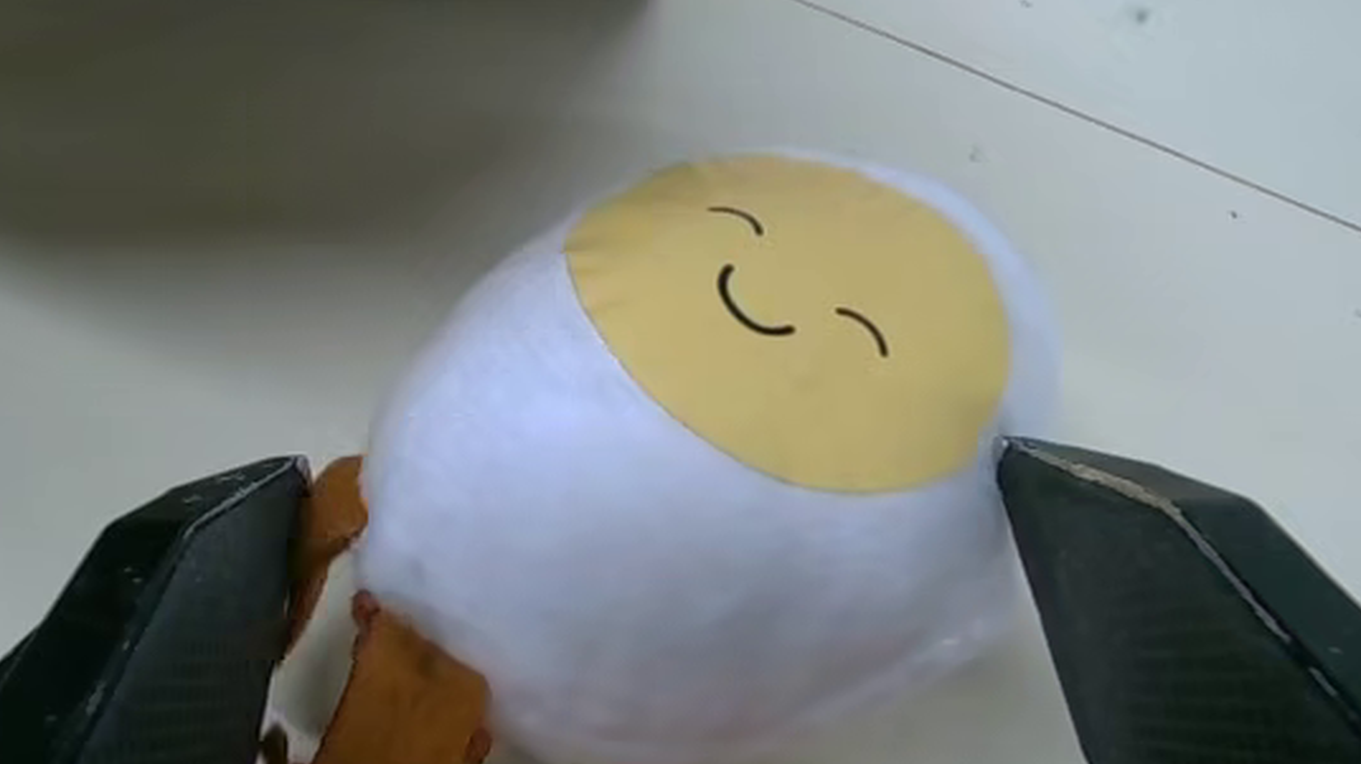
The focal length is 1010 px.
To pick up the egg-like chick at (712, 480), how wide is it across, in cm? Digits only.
6.0

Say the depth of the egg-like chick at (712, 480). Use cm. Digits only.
9.4

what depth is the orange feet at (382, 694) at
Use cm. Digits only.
9.1

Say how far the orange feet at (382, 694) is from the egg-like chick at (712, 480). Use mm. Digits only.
36

